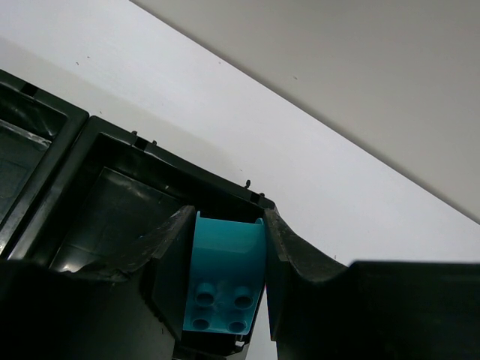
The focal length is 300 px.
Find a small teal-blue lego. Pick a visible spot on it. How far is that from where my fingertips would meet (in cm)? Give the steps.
Where the fingertips would meet: at (227, 215), depth ≈ 14.9 cm
Small teal-blue lego: at (227, 265), depth ≈ 12.0 cm
Forward = object depth - fingertip depth = 12.0 - 14.9 = -2.9 cm
Right of the fingertips ≈ 0.1 cm
Down from the fingertips ≈ 1.7 cm
Distance = sqrt(forward^2 + right^2 + down^2) = sqrt((-2.9)^2 + 0.1^2 + 1.7^2) = 3.4 cm
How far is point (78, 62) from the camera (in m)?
0.267
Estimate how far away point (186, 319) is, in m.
0.126
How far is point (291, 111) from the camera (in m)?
0.353
